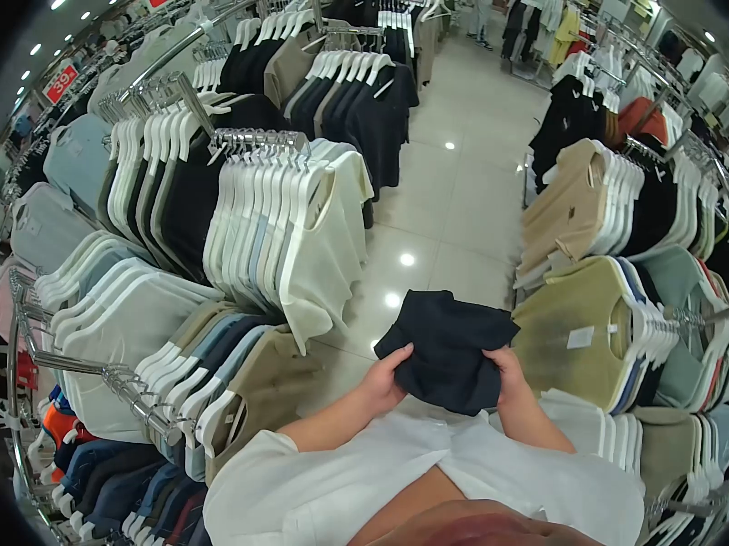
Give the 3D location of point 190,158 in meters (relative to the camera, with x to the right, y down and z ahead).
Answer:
(-0.357, -0.232, 0.455)

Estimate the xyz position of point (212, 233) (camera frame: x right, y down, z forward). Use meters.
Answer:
(-0.351, -0.090, 0.575)

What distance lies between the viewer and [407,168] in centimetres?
178.9

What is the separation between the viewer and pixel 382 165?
3.642 ft

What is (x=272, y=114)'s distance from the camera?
0.657 meters

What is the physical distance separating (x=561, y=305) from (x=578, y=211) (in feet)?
1.038

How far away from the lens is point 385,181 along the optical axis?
1.258 m

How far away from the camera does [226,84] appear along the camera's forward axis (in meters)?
0.642

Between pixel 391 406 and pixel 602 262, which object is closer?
pixel 391 406

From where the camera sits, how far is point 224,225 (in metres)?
0.578

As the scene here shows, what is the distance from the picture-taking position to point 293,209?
53.9 centimetres

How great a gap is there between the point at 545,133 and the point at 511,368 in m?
1.271

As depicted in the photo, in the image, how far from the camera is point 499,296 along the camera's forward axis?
140.4 centimetres

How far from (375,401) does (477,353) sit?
179 millimetres

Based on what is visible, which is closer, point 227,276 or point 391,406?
point 391,406

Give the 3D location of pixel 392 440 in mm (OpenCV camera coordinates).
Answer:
(33, 214, 310)

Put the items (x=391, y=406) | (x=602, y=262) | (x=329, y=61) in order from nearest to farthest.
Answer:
(x=391, y=406), (x=602, y=262), (x=329, y=61)

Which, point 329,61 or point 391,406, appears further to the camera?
point 329,61

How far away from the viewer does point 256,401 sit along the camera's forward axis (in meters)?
0.545

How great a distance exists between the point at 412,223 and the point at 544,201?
80.7cm

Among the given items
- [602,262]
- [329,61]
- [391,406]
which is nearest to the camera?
[391,406]

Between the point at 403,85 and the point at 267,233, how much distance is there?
30.42 inches

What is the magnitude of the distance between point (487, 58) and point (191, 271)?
3054mm
